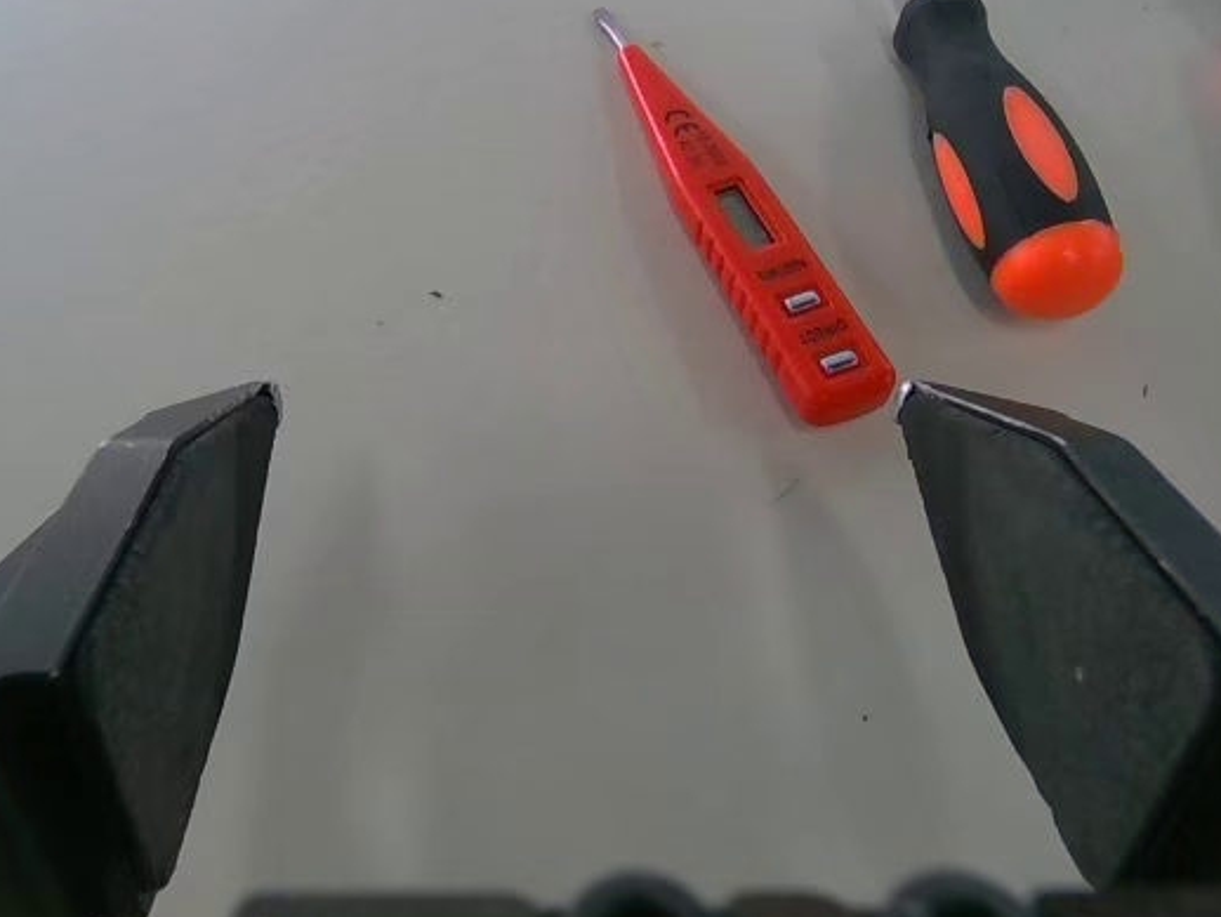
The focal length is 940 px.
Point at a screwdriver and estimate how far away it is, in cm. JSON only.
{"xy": [833, 371], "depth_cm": 15.1}
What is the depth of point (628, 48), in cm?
19.0
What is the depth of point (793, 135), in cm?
17.9
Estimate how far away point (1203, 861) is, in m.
0.061
